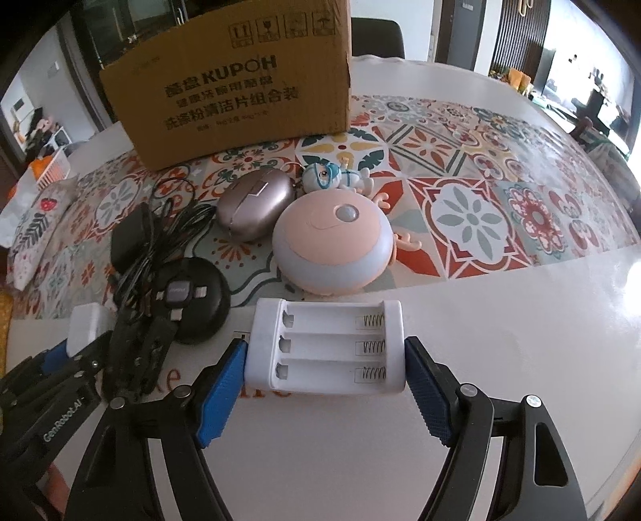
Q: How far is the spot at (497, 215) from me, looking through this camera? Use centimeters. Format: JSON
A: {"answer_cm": 17.0}
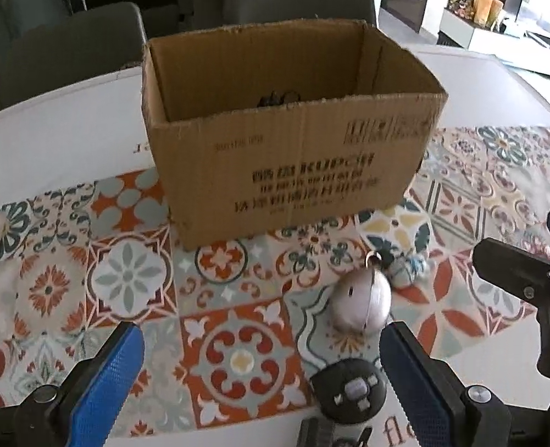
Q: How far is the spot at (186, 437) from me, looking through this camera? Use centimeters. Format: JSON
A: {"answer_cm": 21.6}
